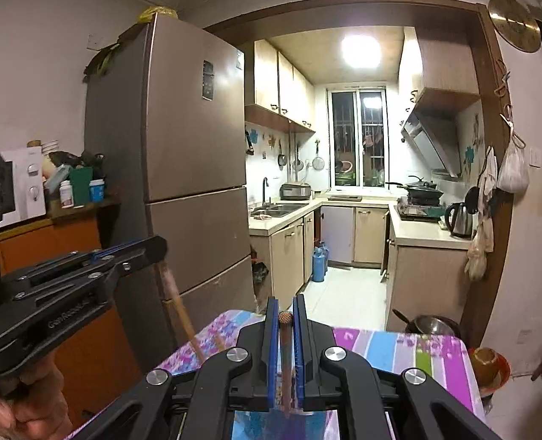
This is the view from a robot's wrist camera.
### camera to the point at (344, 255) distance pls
Approximately 302.2 cm.

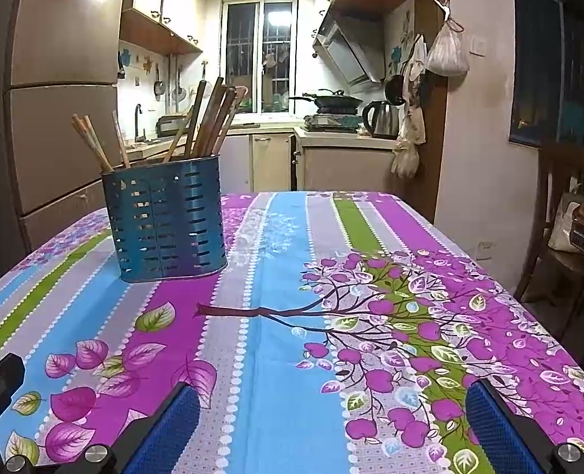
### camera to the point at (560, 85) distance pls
Approximately 124.0 cm.

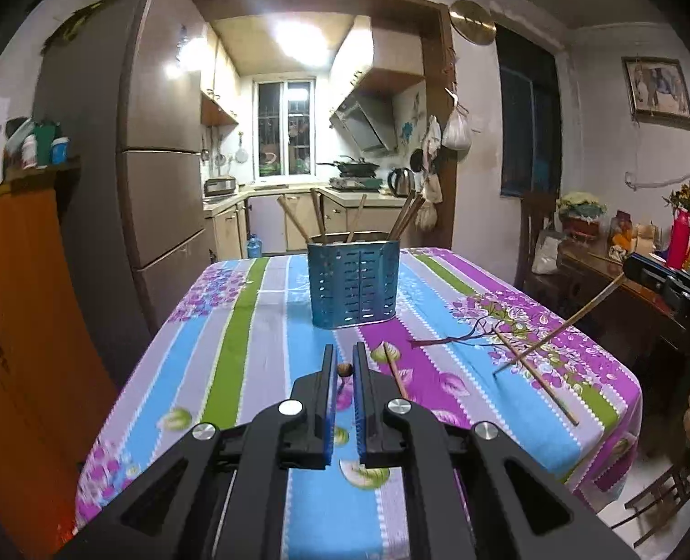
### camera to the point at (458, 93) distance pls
Approximately 122.5 cm.

